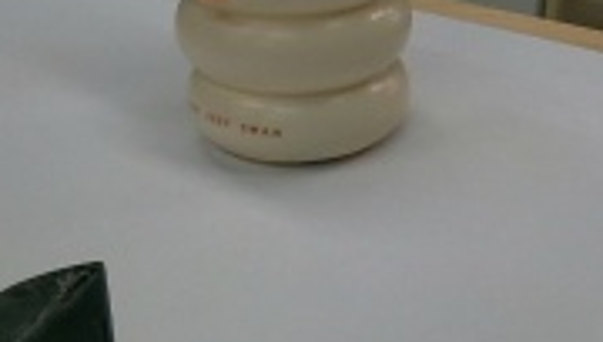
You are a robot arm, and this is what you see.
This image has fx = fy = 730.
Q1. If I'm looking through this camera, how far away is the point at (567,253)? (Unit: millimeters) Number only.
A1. 257

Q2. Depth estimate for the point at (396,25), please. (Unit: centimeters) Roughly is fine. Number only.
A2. 31

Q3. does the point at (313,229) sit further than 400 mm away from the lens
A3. no

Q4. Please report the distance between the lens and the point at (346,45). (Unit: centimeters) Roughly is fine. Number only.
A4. 30

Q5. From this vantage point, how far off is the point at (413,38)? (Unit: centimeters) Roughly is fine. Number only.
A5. 46

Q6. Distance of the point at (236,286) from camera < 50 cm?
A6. yes

